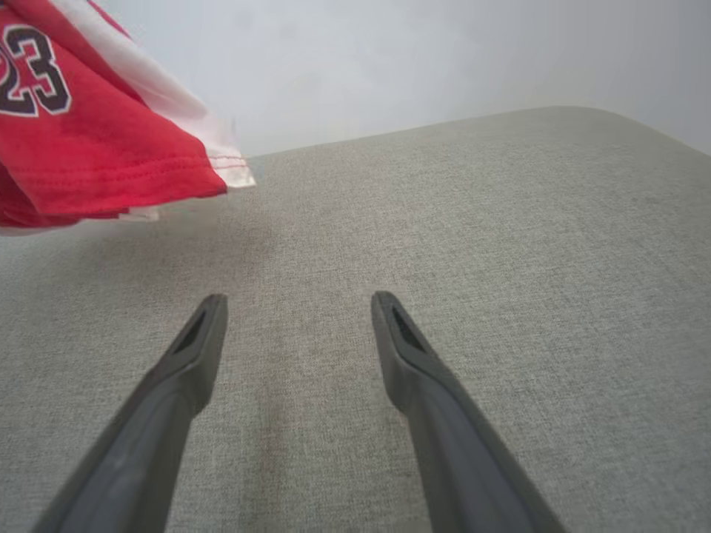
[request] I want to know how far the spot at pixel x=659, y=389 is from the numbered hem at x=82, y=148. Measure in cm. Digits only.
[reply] 24.6
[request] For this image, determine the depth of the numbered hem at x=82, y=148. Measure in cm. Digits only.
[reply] 13.8
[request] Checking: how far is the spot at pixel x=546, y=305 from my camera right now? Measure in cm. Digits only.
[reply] 18.4
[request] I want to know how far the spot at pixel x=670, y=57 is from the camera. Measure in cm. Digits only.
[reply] 53.2
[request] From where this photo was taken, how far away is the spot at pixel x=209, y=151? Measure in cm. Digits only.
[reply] 16.4
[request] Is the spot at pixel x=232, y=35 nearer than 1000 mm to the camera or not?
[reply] yes
